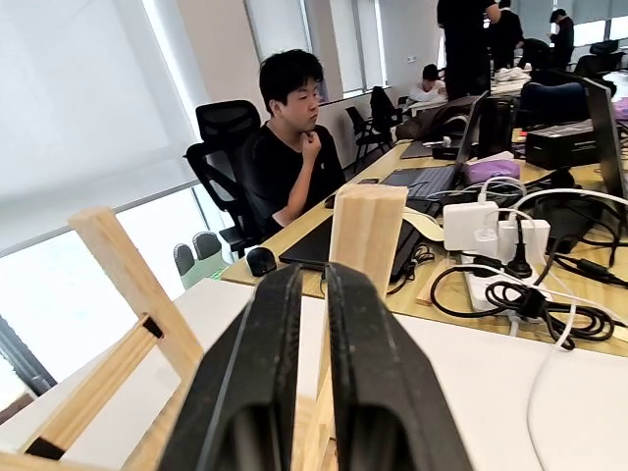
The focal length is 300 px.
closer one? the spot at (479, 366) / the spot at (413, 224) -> The spot at (479, 366).
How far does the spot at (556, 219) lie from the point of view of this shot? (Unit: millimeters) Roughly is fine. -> 482 mm.
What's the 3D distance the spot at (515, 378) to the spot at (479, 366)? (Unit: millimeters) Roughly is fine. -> 31 mm.
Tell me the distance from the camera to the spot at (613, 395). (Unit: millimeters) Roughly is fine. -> 251 mm.
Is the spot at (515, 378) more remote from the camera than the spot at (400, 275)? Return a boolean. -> False
